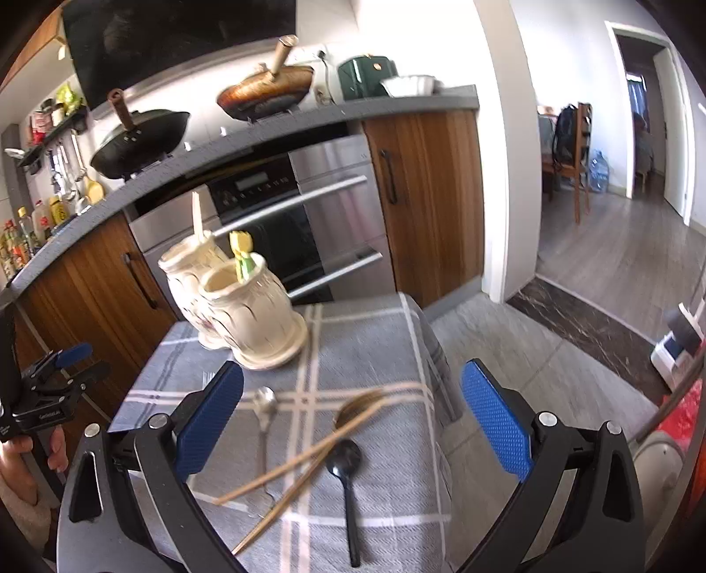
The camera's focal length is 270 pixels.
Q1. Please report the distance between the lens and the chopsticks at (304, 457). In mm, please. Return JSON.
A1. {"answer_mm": 201}

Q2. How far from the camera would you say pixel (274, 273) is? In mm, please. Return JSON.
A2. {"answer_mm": 636}

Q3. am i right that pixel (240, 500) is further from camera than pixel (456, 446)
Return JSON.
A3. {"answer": false}

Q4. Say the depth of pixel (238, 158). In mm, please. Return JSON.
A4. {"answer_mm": 560}

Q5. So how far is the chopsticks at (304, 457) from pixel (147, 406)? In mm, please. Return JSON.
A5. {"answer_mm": 258}

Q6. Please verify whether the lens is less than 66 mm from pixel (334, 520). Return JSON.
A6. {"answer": false}

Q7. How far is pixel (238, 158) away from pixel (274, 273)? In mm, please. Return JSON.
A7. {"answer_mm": 299}

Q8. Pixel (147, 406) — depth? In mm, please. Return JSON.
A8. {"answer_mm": 278}

